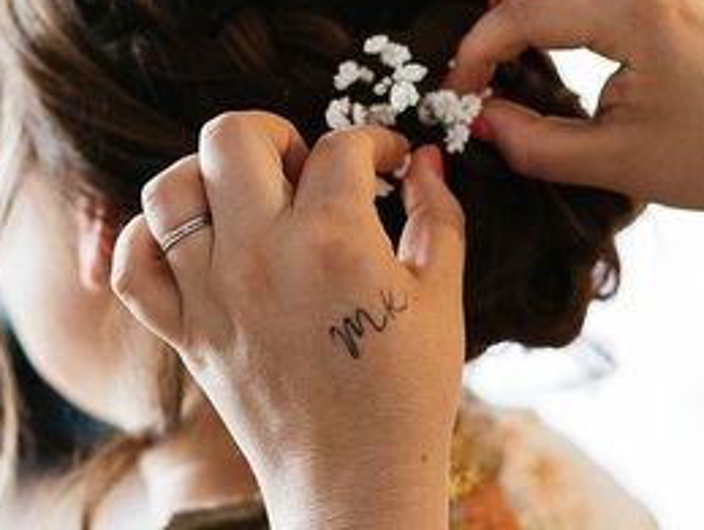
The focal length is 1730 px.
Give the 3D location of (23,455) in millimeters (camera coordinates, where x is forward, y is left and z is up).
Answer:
(2167, 410, -237)

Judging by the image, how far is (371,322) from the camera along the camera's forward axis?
0.72 m

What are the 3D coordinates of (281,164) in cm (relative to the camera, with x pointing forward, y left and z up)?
(78, 3, 5)

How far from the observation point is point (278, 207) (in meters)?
0.74

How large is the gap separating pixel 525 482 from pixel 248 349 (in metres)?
0.32

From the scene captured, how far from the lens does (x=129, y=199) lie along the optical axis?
939mm

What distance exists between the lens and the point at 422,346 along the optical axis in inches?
28.6

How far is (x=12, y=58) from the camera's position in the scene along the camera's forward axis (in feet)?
3.15

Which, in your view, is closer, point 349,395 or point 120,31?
point 349,395

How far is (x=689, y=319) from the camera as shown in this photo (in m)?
2.55

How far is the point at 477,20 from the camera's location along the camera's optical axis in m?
0.91

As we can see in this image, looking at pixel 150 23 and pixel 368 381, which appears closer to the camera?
pixel 368 381

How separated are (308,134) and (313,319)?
0.21 metres

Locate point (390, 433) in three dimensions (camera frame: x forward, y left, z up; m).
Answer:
(0.71, -0.02, -0.07)

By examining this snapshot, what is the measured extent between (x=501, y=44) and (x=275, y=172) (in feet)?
0.56

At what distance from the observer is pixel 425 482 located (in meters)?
0.70

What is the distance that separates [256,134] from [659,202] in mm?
253

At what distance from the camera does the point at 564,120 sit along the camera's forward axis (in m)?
0.88

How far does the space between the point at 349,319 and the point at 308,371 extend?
0.03 metres

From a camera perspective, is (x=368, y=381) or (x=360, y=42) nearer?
(x=368, y=381)

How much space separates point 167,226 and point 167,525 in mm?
255
